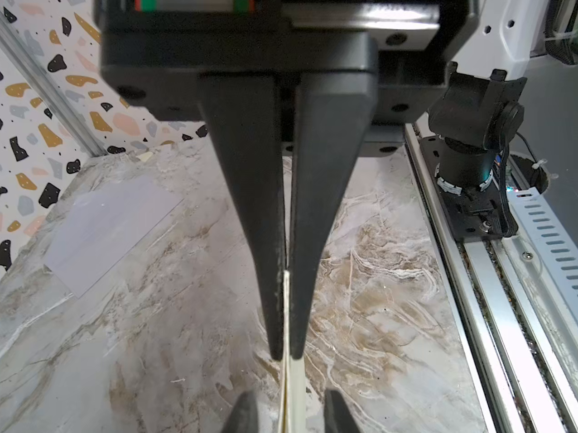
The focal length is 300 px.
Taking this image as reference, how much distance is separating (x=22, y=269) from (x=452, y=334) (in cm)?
67.3

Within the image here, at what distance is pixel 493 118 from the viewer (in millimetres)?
318

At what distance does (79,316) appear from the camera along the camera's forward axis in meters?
0.431

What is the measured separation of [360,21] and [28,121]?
812mm

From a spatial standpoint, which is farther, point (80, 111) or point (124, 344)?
point (80, 111)

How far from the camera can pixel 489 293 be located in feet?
1.062

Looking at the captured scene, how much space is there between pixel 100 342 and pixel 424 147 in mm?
536

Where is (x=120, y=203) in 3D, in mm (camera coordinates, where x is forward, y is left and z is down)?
(593, 324, -21)

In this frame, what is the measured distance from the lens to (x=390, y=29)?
84 mm

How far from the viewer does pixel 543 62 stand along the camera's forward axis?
1.880 ft

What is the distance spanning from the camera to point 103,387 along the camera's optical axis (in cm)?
35.2

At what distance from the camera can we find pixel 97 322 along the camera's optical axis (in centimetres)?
41.8

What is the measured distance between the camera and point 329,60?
79mm

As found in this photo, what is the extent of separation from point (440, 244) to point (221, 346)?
296 mm

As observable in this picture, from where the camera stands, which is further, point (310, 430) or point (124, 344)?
point (124, 344)

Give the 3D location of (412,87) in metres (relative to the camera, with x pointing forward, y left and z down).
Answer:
(0.101, -0.040, -0.039)

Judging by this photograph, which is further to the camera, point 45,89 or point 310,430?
point 45,89
